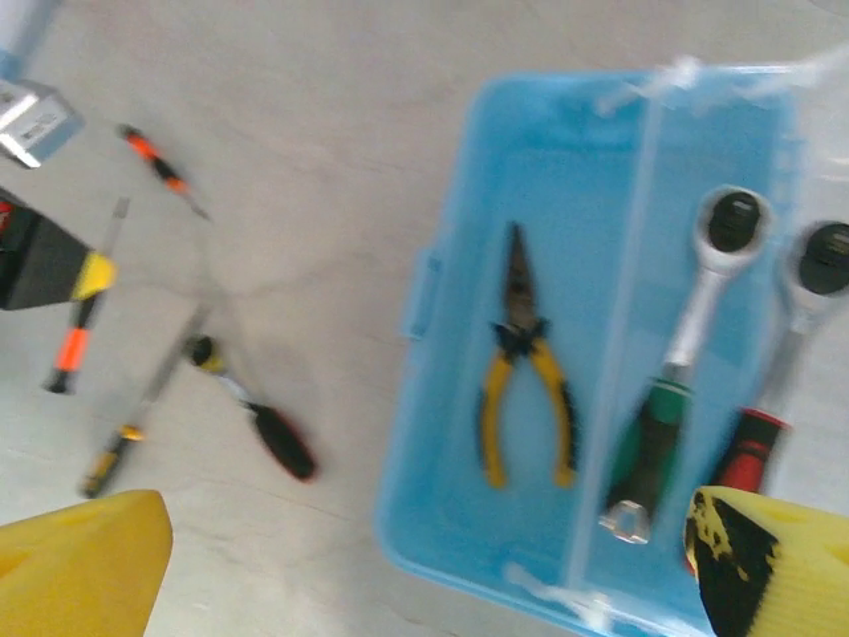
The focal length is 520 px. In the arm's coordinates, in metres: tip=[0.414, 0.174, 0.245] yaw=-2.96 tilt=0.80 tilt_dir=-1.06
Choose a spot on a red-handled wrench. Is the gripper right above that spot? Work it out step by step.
Red-handled wrench: at (783, 360)
Spot straight below the gripper: (550, 486)
Gap right in the image ~ 0.102 m
Gap up in the image ~ 0.048 m
Image right, in the arm's axes = (cos(yaw), sin(yaw)) = (cos(-2.96), sin(-2.96)) = (-0.984, -0.181)
Image up, in the arm's axes = (-sin(yaw), cos(yaw)) = (0.181, -0.984)
Move = gap right * image right + gap up * image up = 0.102 * (-0.984, -0.181) + 0.048 * (0.181, -0.984) = (-0.092, -0.066) m
Target = tip + move = (0.414, 0.174) + (-0.092, -0.066) = (0.322, 0.108) m
Distance to move = sqrt((-0.092)**2 + (-0.066)**2) = 0.113 m
Lined up (within 0.02 m)? 0.113 >= 0.02, so no
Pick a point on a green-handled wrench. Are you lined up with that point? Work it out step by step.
Green-handled wrench: at (683, 351)
Spot straight below the gripper: (550, 486)
Gap right in the image ~ 0.067 m
Gap up in the image ~ 0.055 m
Image right, in the arm's axes = (cos(yaw), sin(yaw)) = (cos(-2.96), sin(-2.96)) = (-0.984, -0.181)
Image up, in the arm's axes = (-sin(yaw), cos(yaw)) = (0.181, -0.984)
Move = gap right * image right + gap up * image up = 0.067 * (-0.984, -0.181) + 0.055 * (0.181, -0.984) = (-0.056, -0.066) m
Target = tip + move = (0.414, 0.174) + (-0.056, -0.066) = (0.358, 0.108) m
Distance to move = sqrt((-0.056)**2 + (-0.066)**2) = 0.087 m
Lined up (within 0.02 m)? 0.087 >= 0.02, so no
